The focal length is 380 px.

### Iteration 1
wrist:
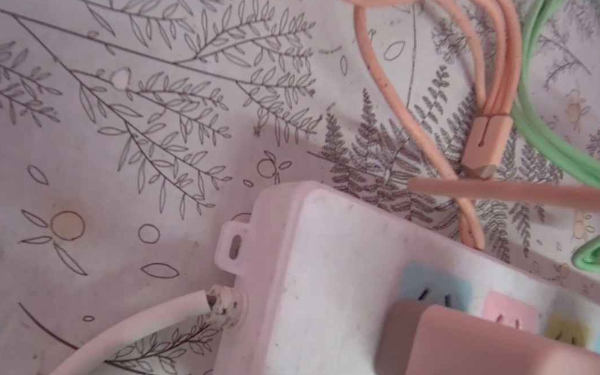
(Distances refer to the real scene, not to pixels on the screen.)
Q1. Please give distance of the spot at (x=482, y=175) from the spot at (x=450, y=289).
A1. 6.2 centimeters

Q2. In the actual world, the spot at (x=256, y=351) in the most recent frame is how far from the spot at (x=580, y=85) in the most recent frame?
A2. 23.5 centimeters

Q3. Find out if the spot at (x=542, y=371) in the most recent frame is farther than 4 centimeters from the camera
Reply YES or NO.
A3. YES


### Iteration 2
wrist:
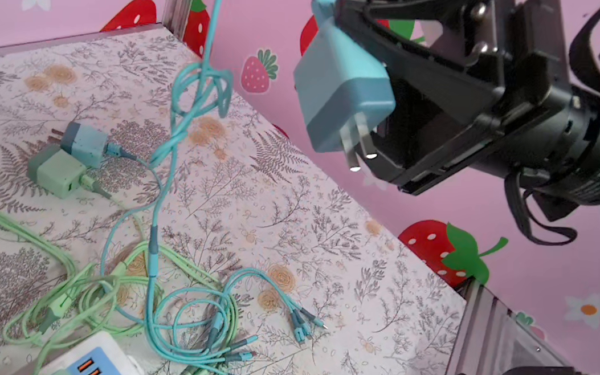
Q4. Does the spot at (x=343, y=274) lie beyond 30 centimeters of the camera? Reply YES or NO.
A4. YES

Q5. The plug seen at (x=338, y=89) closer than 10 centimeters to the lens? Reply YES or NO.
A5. NO

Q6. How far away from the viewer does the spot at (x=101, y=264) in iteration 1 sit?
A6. 10.4 centimeters

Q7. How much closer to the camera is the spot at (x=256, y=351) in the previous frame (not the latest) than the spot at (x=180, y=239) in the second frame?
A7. 34.9 centimeters

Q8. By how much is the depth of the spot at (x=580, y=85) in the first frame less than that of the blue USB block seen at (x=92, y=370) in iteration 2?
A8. 3.7 centimeters

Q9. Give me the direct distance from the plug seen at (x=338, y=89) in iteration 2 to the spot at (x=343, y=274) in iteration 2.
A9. 39.5 centimeters

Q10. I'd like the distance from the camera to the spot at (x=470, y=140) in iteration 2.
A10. 21.0 centimeters

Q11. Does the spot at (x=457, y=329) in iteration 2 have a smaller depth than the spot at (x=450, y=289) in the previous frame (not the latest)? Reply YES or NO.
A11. NO

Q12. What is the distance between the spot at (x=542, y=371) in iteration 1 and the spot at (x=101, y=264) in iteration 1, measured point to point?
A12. 11.2 centimeters

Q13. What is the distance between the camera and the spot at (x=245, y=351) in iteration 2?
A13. 38.6 centimeters

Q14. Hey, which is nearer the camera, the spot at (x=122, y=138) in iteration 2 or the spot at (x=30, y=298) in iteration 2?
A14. the spot at (x=30, y=298) in iteration 2

